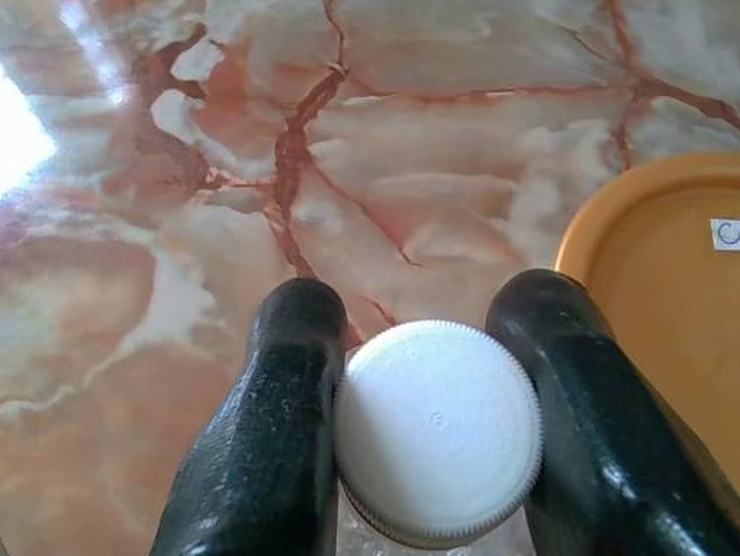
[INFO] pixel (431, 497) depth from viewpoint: 7.3 centimetres
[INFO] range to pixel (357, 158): 27.4 centimetres
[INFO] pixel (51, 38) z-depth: 31.4 centimetres
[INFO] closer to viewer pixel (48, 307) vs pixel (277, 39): pixel (48, 307)
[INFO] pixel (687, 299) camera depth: 18.4 centimetres
